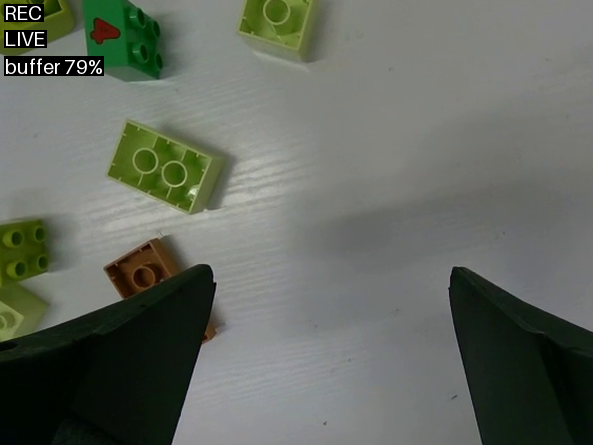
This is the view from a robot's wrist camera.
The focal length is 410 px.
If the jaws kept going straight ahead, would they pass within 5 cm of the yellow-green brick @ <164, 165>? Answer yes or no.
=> no
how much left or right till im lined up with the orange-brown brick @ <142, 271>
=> 10.7 cm left, approximately.
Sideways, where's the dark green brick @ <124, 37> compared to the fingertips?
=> That's 9.8 cm left.
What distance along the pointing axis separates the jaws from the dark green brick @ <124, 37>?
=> 10.6 cm in the pointing direction.
